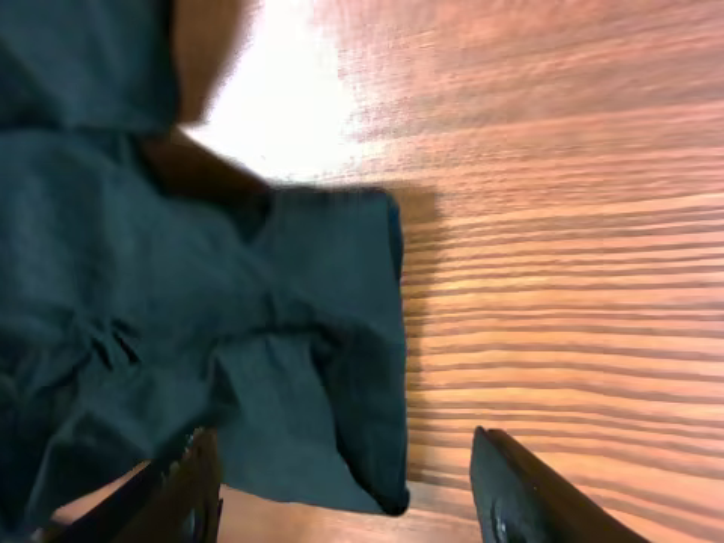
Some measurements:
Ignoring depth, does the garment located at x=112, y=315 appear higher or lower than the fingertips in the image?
Higher
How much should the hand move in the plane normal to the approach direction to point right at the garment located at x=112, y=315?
Left: 13.6 centimetres, then down: 6.3 centimetres
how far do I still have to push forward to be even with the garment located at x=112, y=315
16.1 centimetres
